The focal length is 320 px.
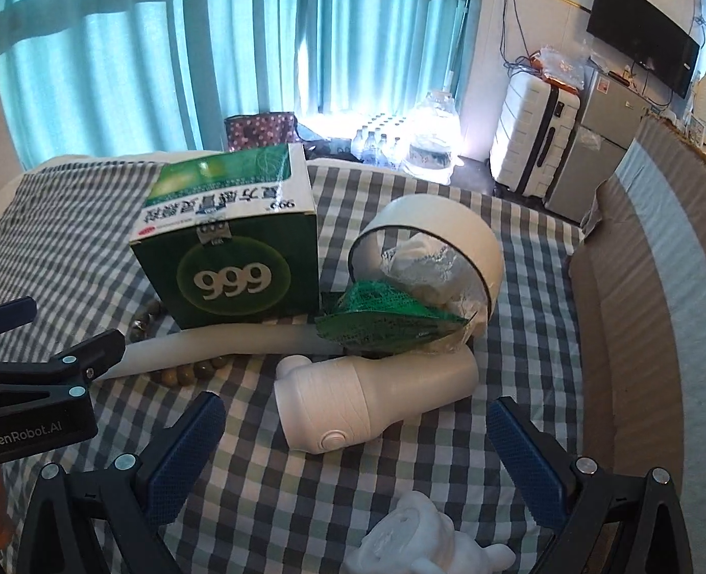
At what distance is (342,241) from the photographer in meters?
0.228

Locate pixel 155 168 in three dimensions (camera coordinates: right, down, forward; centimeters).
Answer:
(-21.6, -13.4, 28.1)

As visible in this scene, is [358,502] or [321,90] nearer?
[358,502]

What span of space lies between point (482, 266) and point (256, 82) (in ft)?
5.429

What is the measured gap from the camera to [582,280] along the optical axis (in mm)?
184

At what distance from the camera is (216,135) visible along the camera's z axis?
3.861ft

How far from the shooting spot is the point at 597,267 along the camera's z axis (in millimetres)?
158

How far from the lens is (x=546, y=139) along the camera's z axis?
110.1cm

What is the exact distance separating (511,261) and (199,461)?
0.235 m

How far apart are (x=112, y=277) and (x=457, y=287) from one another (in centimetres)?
25.7

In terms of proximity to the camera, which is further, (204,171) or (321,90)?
(321,90)

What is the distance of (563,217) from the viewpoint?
1.355 m

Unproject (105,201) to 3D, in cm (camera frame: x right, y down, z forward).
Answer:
(-28.3, -10.2, 27.0)

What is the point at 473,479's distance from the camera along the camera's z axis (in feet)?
0.431

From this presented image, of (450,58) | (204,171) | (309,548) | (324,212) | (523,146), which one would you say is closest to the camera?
(309,548)

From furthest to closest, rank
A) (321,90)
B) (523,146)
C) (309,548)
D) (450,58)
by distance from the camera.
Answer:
(321,90) > (450,58) > (523,146) > (309,548)

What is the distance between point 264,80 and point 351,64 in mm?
547

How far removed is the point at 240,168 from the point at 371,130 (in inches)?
52.63

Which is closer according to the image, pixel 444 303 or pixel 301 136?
pixel 444 303

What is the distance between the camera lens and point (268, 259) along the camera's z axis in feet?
0.485

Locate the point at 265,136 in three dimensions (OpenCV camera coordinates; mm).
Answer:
(-425, -734, 1372)

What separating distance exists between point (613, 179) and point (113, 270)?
0.384 meters

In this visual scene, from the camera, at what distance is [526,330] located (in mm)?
187
